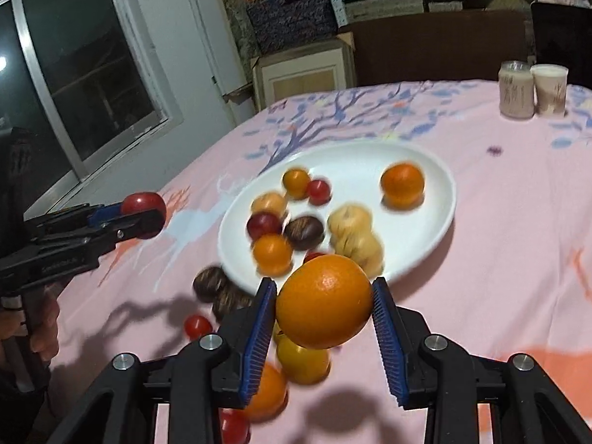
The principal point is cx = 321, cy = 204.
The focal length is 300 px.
Q: Estimate where the paper cup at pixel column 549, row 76 is relative to the camera in 3D, returning x, y, z in mm with axes x forward, y left, z up.
A: [355, -368, 219]
